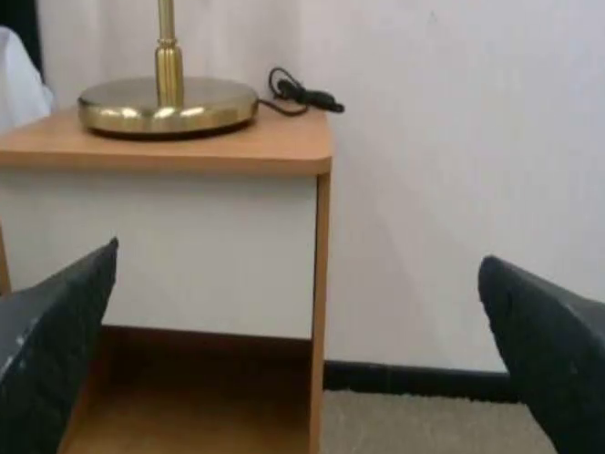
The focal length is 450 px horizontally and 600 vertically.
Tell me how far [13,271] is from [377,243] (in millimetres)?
598

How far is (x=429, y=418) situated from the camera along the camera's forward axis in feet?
2.896

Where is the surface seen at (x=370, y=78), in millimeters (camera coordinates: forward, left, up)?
(776, -112, 186)

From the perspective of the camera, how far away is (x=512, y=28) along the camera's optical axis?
755 mm

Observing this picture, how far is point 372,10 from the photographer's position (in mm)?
750

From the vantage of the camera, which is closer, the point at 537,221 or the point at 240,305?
the point at 240,305

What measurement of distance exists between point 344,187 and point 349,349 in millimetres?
256

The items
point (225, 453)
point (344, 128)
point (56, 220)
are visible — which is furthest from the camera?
point (344, 128)

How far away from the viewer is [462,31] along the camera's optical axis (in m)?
0.756

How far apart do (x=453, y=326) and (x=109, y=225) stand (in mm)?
669

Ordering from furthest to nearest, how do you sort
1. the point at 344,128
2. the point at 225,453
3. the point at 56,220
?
the point at 344,128 → the point at 225,453 → the point at 56,220

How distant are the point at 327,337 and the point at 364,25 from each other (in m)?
0.443

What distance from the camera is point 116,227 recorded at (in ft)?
1.592

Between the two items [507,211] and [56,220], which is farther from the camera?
[507,211]

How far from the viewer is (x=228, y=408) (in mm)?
754

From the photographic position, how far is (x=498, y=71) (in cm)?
77.1

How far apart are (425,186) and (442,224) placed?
66 millimetres

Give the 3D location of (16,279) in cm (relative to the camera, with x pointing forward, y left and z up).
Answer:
(50.7, 34.6, -4.7)

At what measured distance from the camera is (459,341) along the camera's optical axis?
900 millimetres

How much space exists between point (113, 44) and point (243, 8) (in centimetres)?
23.3

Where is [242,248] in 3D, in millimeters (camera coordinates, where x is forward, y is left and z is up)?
(489, 67, -18)

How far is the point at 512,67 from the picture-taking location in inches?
30.31
